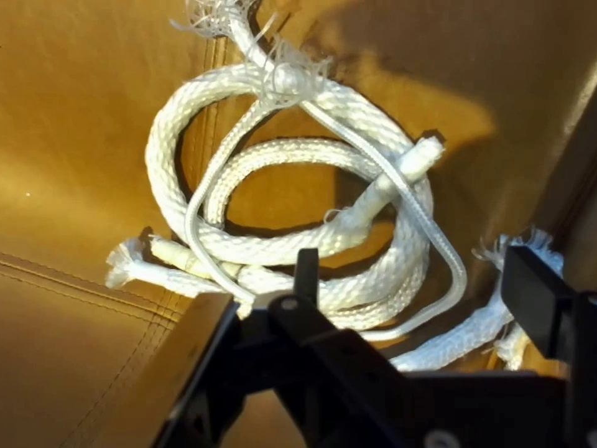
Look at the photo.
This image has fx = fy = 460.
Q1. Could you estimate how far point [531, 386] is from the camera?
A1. 9.4 cm

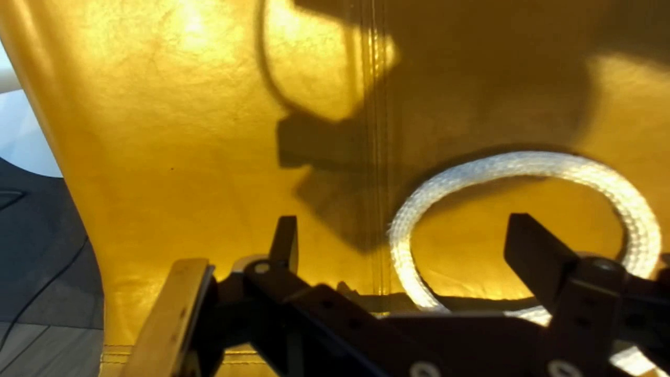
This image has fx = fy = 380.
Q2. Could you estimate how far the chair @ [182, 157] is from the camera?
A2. 24.8 cm

